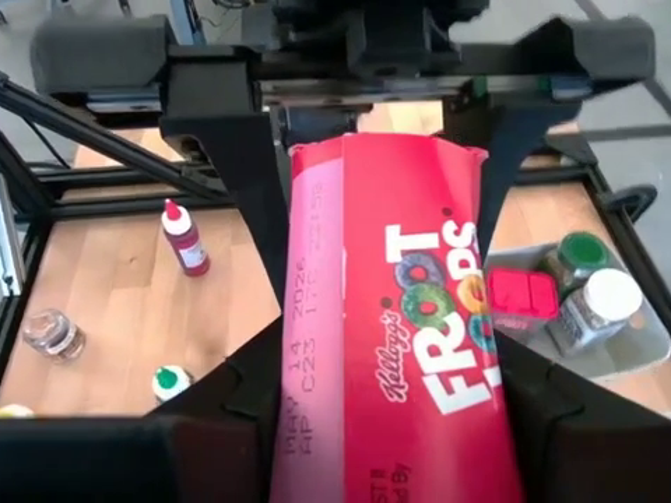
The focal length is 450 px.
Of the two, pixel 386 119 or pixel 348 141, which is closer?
pixel 348 141

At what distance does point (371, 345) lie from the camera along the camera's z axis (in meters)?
0.067

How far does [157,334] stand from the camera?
501mm

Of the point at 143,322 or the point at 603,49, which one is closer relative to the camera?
the point at 603,49

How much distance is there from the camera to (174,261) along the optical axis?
55.3cm

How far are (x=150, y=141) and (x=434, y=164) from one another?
673 millimetres

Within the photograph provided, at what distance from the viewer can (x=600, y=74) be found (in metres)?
0.132

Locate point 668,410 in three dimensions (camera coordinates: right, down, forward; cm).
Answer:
(33.4, 15.9, 45.2)

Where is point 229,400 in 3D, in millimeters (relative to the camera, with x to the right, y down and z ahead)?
(-15, 21, 63)

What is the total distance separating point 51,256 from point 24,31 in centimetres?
240.8

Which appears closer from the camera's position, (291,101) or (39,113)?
(291,101)

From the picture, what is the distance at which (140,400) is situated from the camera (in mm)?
461

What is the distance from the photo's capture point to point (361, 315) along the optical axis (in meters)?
0.069

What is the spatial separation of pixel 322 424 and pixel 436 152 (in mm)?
49

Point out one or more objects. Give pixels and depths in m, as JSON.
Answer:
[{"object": "box", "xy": [394, 322], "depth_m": 0.068}]

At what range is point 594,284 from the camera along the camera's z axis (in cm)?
41.0

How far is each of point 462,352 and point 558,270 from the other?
0.422 meters

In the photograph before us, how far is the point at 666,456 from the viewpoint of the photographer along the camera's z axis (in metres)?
0.042
